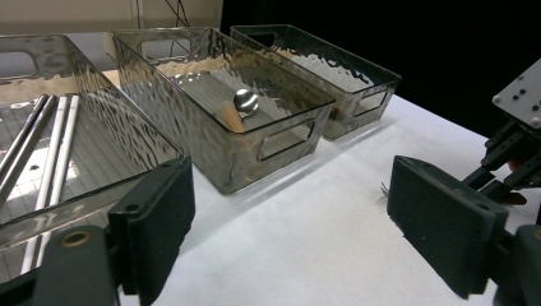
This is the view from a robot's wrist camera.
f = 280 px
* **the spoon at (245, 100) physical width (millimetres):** 32
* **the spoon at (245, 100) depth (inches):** 14.8
